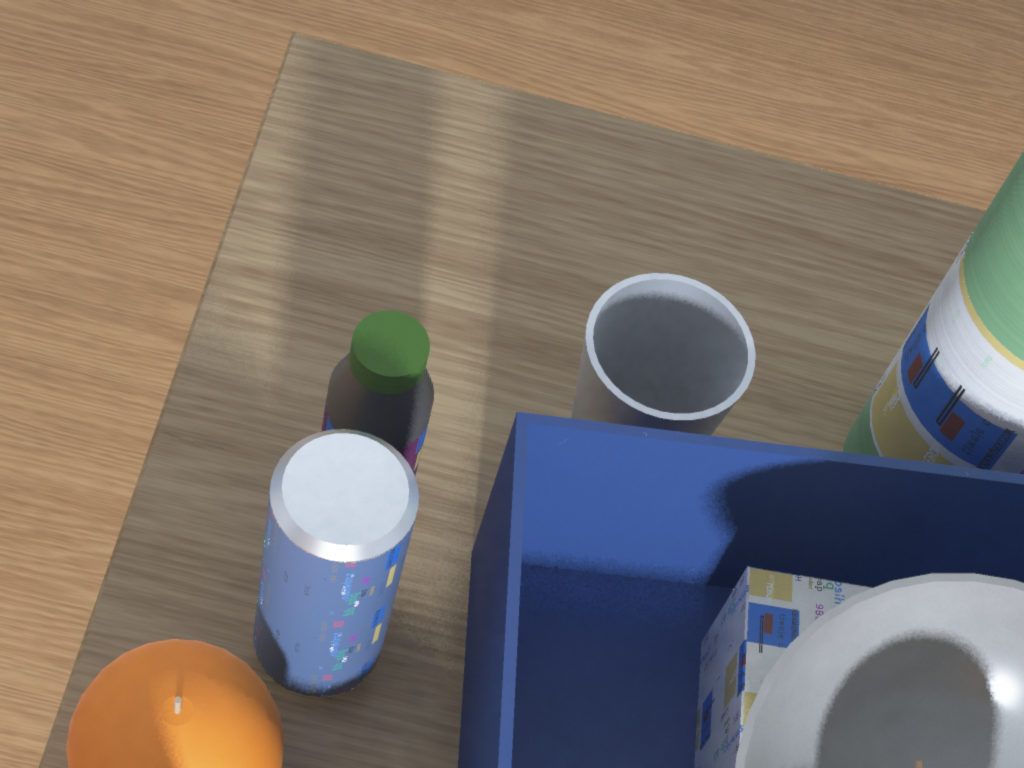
Between the can located at column 332, row 560 and the cup located at column 663, row 356, how far is it?
21.6 cm.
Please report the distance between the lens and the cup located at column 663, row 356.
82.5 cm.
The can located at column 332, row 560 — depth?
66.7 cm.
How much distance lies between pixel column 127, row 80 and pixel column 679, row 558, point to point?
124.8 cm.
How far does the camera sit from pixel column 170, row 709?
68.8 cm.
